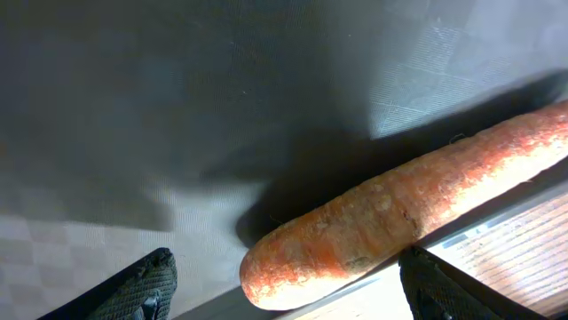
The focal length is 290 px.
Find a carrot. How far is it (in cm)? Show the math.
Position in the image: (390, 226)
Endpoints: (391, 170), (425, 234)
Size in pixels = √((425 − 391)² + (234 − 170)²) = 72 px
Actual size ≈ 2.2 cm
Depth = focal length × actual size ÷ size in pixels = 290 × 2.2 ÷ 72 = 8.9 cm
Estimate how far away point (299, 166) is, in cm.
10.0
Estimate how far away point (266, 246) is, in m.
0.09
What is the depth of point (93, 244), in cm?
10.9
